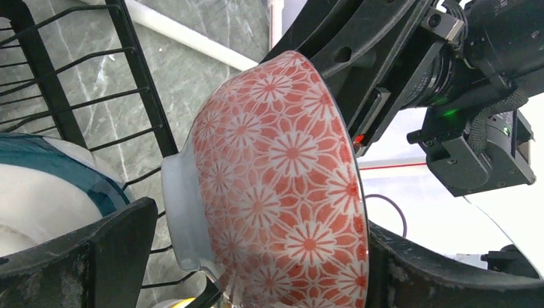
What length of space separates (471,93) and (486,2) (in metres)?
0.059

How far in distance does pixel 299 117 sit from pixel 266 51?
59.3cm

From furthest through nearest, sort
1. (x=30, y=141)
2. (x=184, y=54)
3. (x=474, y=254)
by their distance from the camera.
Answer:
1. (x=474, y=254)
2. (x=184, y=54)
3. (x=30, y=141)

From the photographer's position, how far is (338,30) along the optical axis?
172mm

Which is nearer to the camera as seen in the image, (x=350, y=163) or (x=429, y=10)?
(x=350, y=163)

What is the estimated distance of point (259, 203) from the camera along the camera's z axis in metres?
0.093

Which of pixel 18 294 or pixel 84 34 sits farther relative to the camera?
pixel 84 34

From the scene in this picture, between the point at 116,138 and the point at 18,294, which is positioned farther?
the point at 116,138

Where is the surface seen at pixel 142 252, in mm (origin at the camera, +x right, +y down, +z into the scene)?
(-51, 39, 124)

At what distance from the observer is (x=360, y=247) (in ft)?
0.295

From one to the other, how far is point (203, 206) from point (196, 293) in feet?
1.431

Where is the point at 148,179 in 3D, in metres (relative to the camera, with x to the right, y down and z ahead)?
(-0.173, 0.036, 0.441)

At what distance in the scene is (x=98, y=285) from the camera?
8.9 centimetres

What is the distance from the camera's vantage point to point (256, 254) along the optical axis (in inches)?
3.74

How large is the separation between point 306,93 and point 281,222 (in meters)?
0.039

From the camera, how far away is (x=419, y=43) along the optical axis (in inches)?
6.94

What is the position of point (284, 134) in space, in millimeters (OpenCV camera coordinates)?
(3, -6, 94)

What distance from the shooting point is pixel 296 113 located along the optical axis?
0.317 ft

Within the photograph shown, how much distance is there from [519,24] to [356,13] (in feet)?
0.338

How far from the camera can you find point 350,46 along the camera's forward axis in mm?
160

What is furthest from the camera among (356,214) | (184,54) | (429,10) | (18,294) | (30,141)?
(184,54)

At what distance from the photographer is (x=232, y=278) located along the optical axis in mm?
103

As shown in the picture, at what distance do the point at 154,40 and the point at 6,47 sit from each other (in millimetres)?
188
